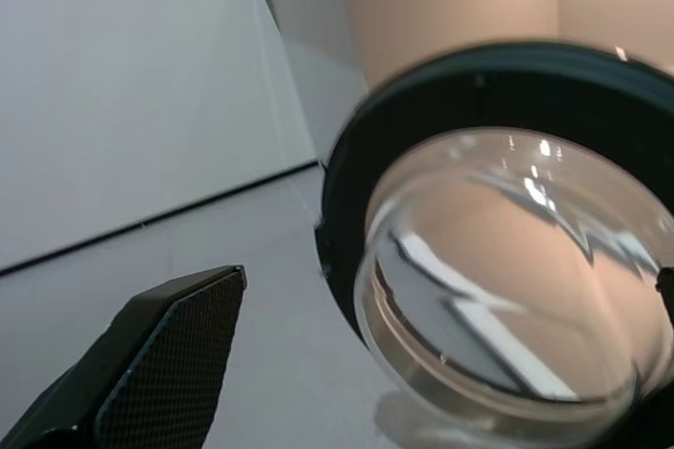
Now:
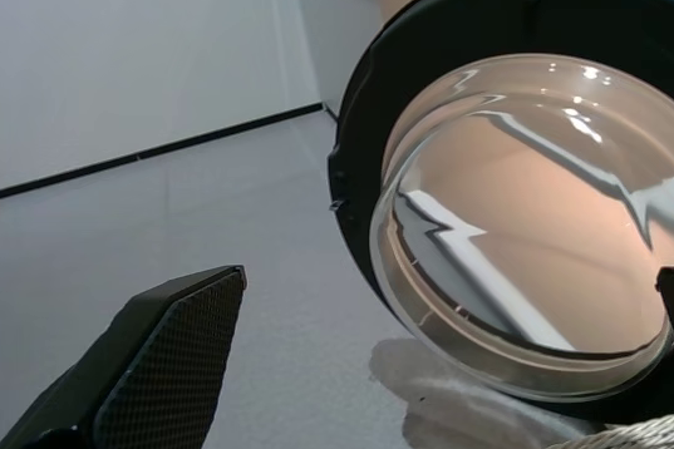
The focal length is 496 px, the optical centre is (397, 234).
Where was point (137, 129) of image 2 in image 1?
[140, 198]
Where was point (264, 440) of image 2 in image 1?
out of view
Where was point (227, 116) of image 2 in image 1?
[227, 178]
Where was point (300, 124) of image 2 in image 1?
[297, 181]
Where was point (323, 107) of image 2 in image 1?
[318, 163]
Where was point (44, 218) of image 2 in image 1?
[53, 291]
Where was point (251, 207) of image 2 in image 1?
[253, 267]
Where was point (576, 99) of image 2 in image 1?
[530, 170]
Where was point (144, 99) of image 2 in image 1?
[147, 169]
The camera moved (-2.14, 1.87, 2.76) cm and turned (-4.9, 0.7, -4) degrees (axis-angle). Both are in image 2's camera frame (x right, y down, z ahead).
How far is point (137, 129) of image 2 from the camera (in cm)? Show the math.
In image 1: (140, 198)
Lens distortion: small
Without the rotation = (140, 198) rotated by (4.9, -0.7, 4) degrees = (134, 136)
Parallax in y = 136 − 129 = 7 px, too small to triangulate
Depth ≈ 161.4 cm
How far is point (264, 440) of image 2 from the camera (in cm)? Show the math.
In image 1: out of view, so can't triangulate
Depth ≈ 71.9 cm
